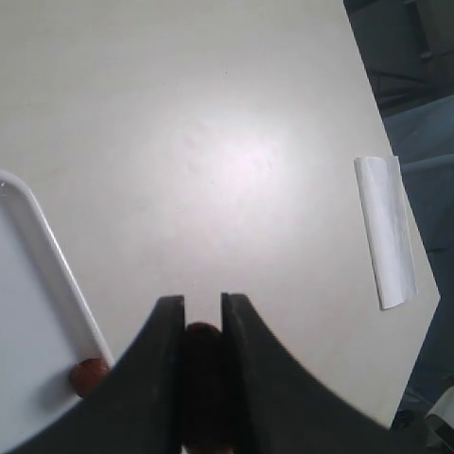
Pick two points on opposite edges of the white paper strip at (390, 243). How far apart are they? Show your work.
True size ≈ 23.9 cm
Edge pixels: (375, 157), (401, 303)
Size in the image = √((401 − 375)² + (303 − 157)²) = 148 px
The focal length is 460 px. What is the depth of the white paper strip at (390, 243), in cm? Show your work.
Depth = focal length × true size / size in the image = 460 × 23.9 / 148 = 74.3 cm
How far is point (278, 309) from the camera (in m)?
0.513
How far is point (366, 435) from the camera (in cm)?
6.1
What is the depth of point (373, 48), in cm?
307.6
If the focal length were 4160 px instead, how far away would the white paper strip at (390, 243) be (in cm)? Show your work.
Depth = focal length × true size / size in the image = 4160 × 23.9 / 148 = 671.8 cm
